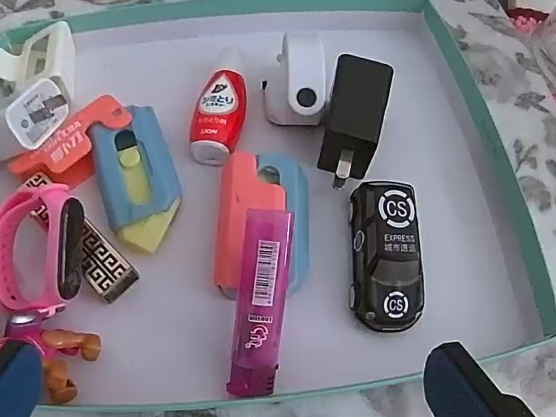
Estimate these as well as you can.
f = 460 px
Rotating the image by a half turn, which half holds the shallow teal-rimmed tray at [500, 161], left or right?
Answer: Left
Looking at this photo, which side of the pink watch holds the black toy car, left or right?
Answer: Right
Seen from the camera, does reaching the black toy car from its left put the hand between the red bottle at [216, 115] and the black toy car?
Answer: Yes
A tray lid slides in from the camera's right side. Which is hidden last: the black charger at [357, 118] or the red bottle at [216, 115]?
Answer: The red bottle
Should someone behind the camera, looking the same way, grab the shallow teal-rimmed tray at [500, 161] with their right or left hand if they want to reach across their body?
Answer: Left
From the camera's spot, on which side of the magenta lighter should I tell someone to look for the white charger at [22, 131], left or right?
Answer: Left
